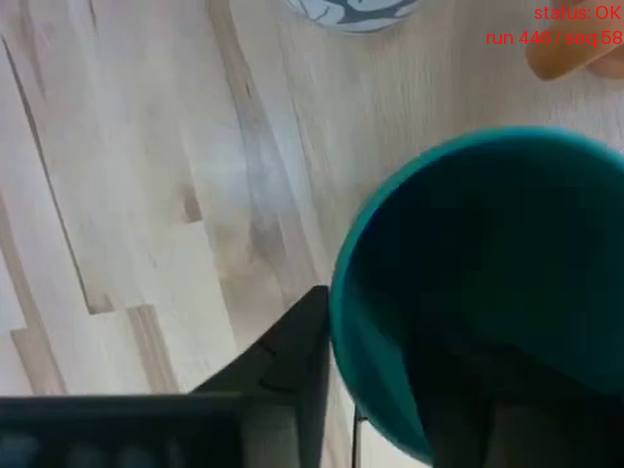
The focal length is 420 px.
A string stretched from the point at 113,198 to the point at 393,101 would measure 6.8 in.
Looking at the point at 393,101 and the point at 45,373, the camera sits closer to the point at 393,101.
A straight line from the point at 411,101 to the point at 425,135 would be 0.6 in long.
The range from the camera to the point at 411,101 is 7.1 in.
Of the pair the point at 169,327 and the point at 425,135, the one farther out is the point at 169,327.
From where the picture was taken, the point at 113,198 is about 10.0 in away.
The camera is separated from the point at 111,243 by 10.3 in.
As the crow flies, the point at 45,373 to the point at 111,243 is 4.1 in.
